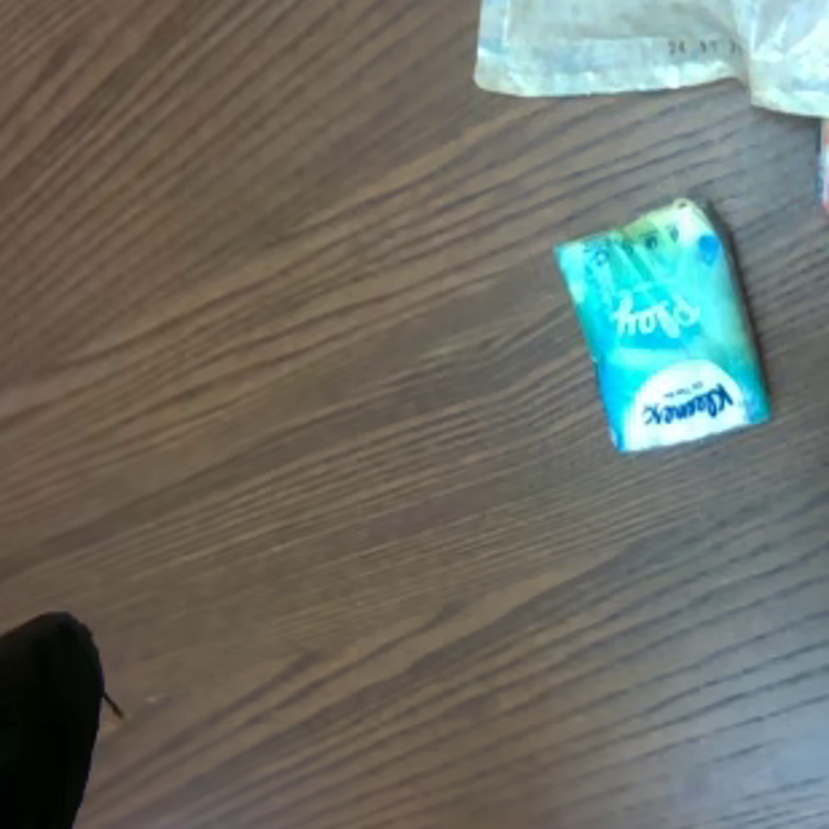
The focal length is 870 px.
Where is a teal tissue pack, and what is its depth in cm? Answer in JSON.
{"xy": [650, 277], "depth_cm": 27.0}
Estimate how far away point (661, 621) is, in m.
0.320
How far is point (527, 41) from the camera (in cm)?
30.0
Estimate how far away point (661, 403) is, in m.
0.277
